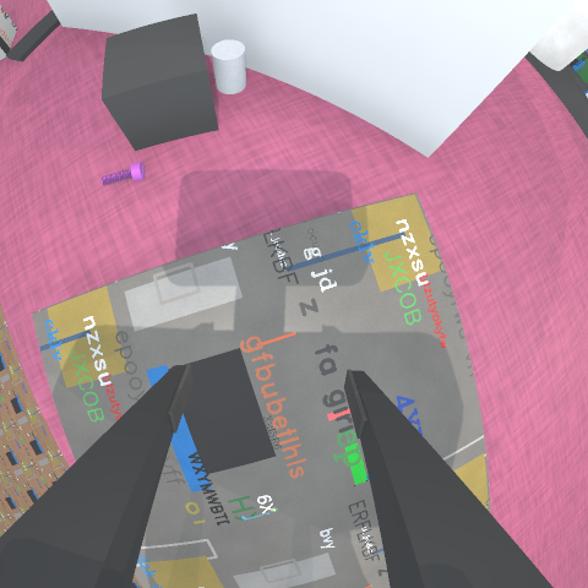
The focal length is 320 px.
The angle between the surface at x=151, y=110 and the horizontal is 90 deg.
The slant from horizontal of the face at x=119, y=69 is 0 deg.
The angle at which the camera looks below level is 81 deg.
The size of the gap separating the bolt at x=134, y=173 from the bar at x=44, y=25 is 8.0 inches.
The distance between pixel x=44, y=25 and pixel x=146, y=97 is 9.5 inches.
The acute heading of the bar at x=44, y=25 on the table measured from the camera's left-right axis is 60 deg.
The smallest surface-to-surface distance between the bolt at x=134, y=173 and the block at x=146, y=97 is 0.5 inches.
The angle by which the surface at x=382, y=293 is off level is 0 deg.
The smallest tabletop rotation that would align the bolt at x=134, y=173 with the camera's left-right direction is 11 deg.
